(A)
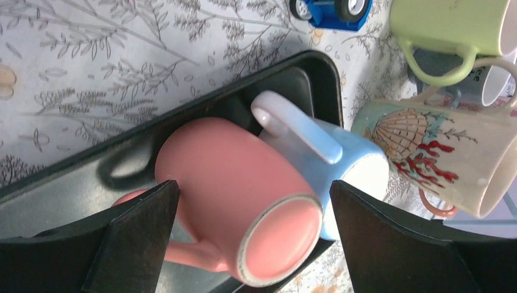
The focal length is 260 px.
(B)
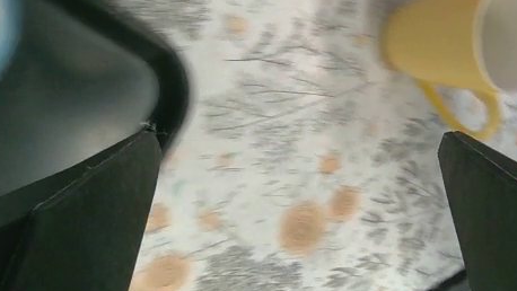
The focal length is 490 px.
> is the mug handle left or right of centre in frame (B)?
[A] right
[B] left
[A] right
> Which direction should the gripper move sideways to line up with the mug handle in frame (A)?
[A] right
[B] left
[A] right
